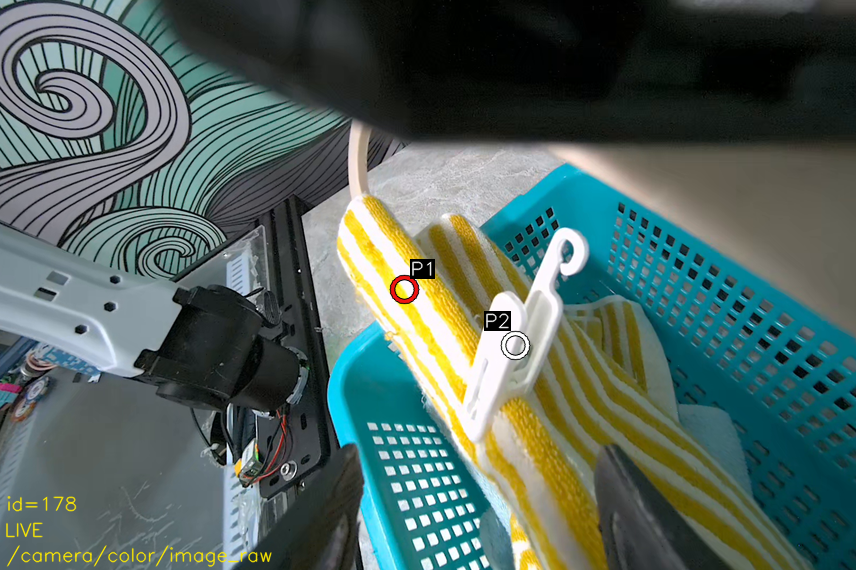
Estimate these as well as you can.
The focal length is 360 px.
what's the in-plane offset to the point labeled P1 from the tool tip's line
Left 1.2 inches / up 0.4 inches.
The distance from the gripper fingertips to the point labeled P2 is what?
Around 1.3 inches.
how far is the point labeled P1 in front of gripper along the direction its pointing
Around 2.7 inches.
